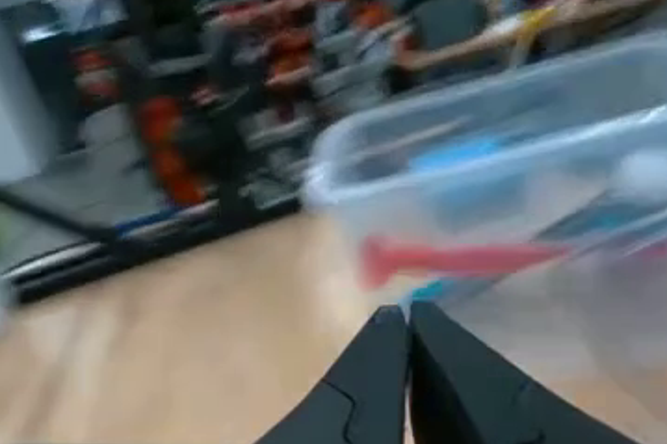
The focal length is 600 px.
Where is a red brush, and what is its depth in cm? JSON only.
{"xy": [483, 259], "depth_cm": 33.4}
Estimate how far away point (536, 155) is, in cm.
29.0
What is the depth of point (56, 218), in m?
0.711
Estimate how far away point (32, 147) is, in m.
5.198
